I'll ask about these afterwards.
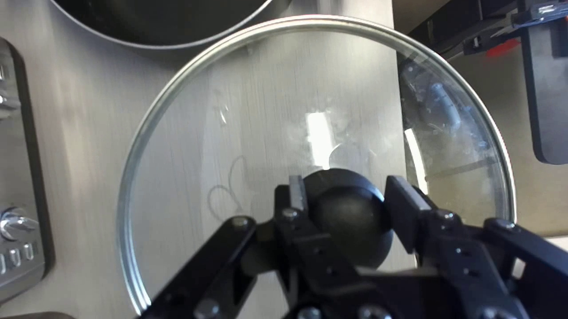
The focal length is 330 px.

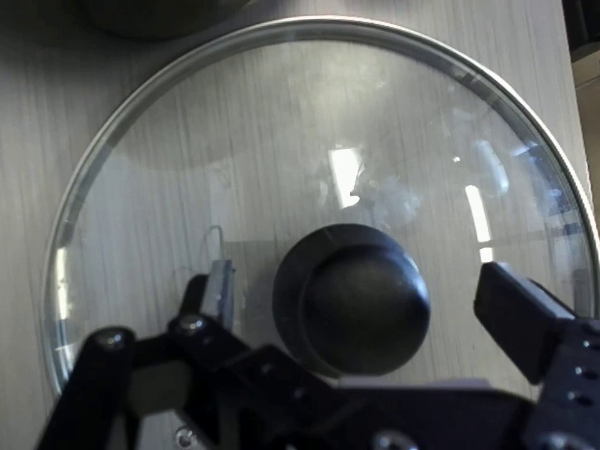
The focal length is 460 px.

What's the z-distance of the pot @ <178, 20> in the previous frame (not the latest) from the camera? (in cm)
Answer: 36.7 cm.
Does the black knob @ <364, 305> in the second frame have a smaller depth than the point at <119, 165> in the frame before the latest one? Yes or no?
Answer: Yes.
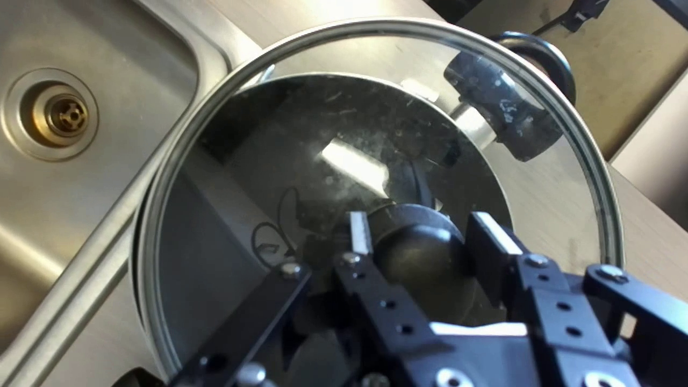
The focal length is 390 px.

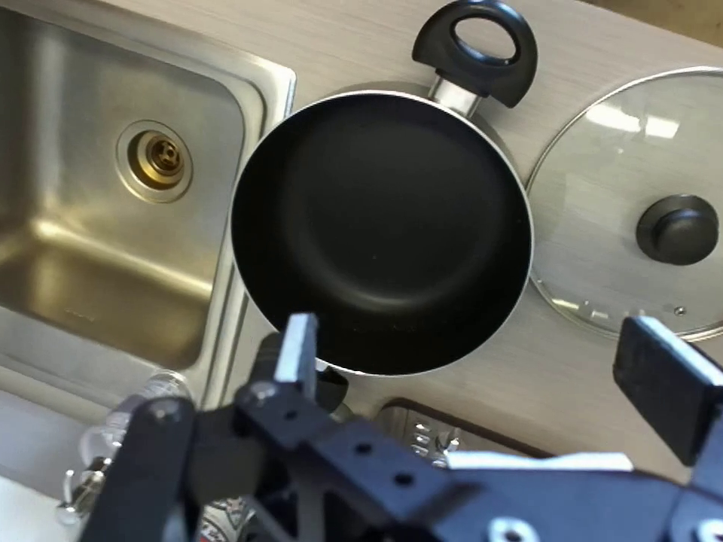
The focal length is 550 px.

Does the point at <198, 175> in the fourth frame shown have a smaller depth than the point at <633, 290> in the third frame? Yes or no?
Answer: No.
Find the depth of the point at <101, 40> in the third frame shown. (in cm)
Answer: 47.7 cm.
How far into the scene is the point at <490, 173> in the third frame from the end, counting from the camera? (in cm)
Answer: 22.8 cm.
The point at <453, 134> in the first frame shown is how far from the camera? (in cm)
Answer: 22.3 cm.
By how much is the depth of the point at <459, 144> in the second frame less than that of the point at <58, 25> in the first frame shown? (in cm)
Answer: 14.9 cm.
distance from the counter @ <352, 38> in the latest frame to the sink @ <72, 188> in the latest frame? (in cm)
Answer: 52.4 cm.
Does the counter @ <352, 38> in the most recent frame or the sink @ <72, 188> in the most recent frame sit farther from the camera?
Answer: The sink.
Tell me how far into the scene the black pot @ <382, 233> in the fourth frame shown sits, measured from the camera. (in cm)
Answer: 55.1 cm.
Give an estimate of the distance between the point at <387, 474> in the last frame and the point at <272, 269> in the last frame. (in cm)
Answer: 44.4 cm.
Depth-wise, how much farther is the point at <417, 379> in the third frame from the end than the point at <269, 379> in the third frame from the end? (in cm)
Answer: 12.9 cm.
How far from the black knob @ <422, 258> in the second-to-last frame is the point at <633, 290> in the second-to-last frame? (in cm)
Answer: 6.9 cm.
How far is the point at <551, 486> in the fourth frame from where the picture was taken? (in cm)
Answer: 9.2 cm.
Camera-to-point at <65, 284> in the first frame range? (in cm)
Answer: 39.3 cm.
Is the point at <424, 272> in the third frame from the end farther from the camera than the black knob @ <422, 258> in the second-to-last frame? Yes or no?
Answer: Yes.
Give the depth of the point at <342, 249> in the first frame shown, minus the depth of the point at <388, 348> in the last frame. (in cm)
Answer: -37.0 cm.
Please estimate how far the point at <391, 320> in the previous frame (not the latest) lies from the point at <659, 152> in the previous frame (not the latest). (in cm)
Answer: 149.0 cm.
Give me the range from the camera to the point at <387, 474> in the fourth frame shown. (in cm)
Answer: 8.7 cm.
